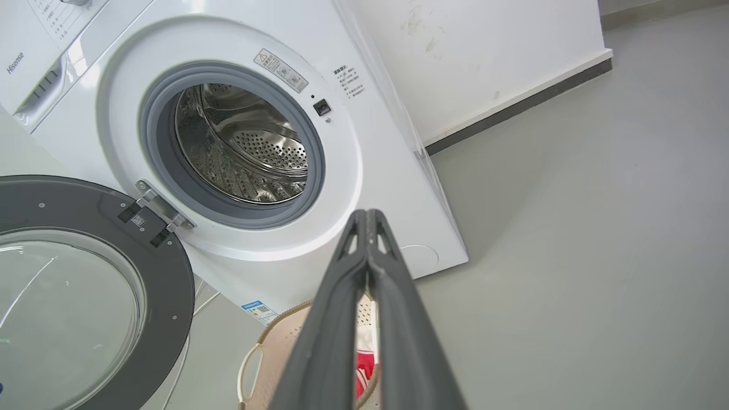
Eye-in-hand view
Prompt: Quick one: pixel x=458, y=160 nearer the lens than pixel x=296, y=119?
1. Yes 2. No
Response: 2.

Prompt: how far away is pixel x=290, y=284 from the camera in this shot
1. 69.7 cm 2. 136.7 cm
Response: 1.

Prompt: From where the camera stands, is pixel x=82, y=156 or pixel x=639, y=325 closer?
1. pixel x=82, y=156 2. pixel x=639, y=325
Response: 2.

Prompt: What distance is pixel x=300, y=228 from the camera at?
1. 253.1 cm 2. 124.3 cm 3. 61.0 cm 4. 30.0 cm
Response: 3.

Prompt: In this picture, how far from the camera is pixel x=90, y=270?
1. 88.6 cm 2. 46.6 cm
Response: 2.

